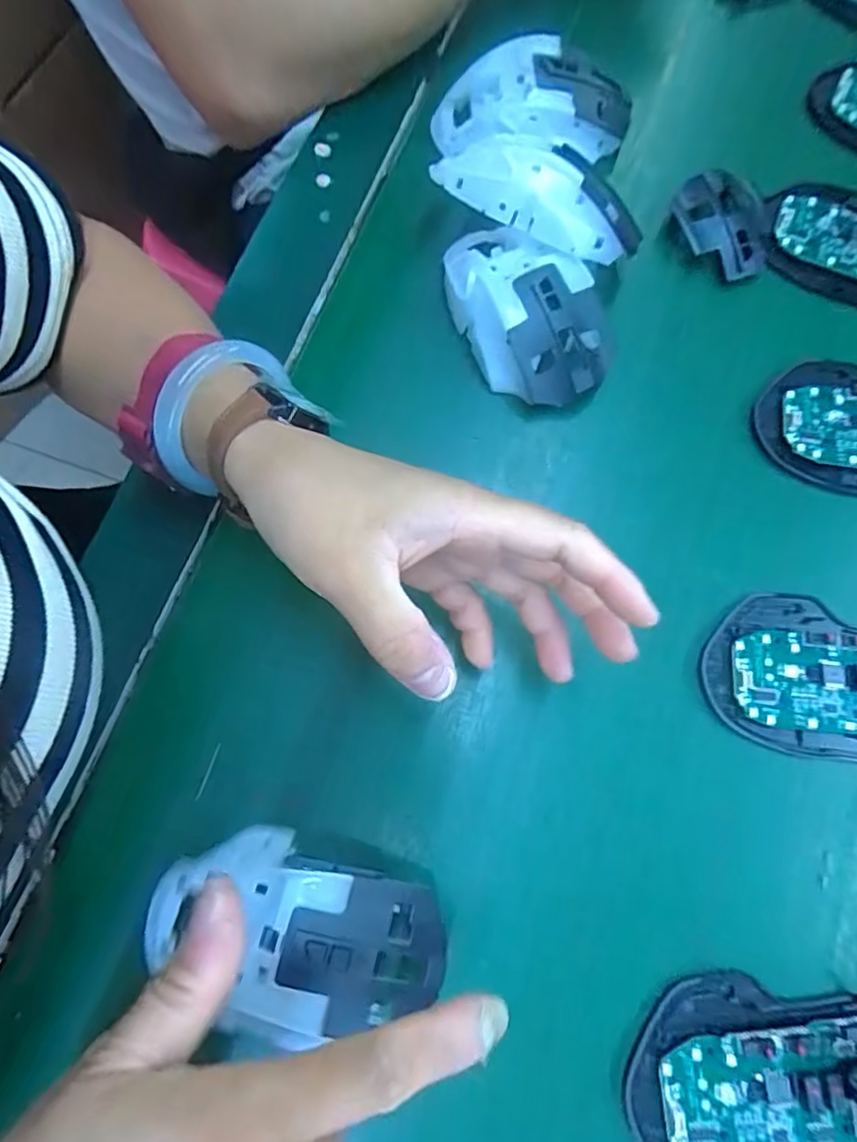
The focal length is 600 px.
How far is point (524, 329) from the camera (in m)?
0.30
